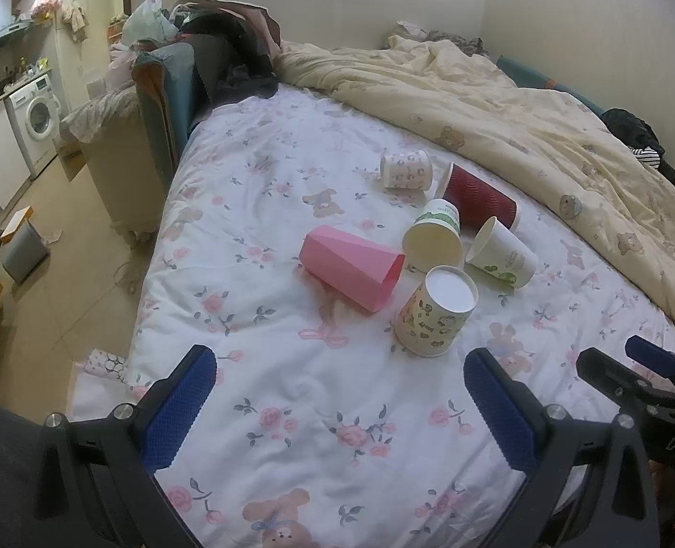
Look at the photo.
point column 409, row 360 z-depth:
26.2 cm.
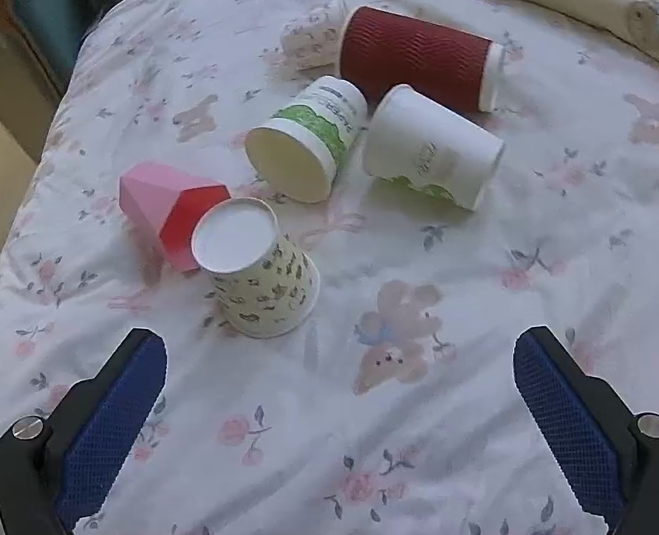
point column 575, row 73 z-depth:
32.1 cm.
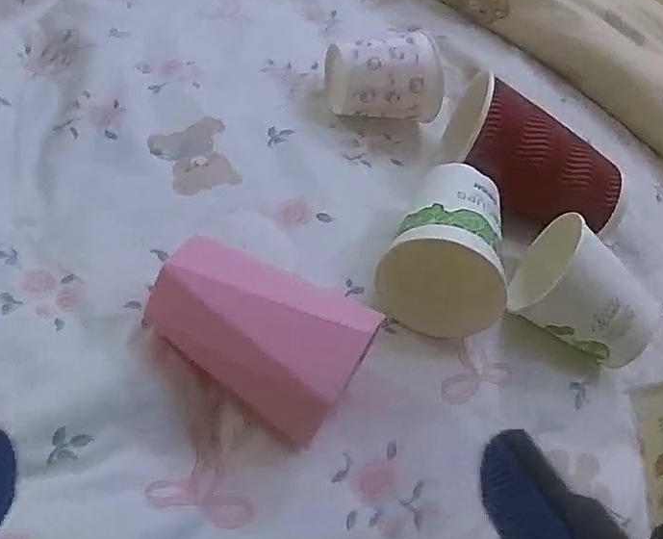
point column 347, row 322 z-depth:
24.0 cm.
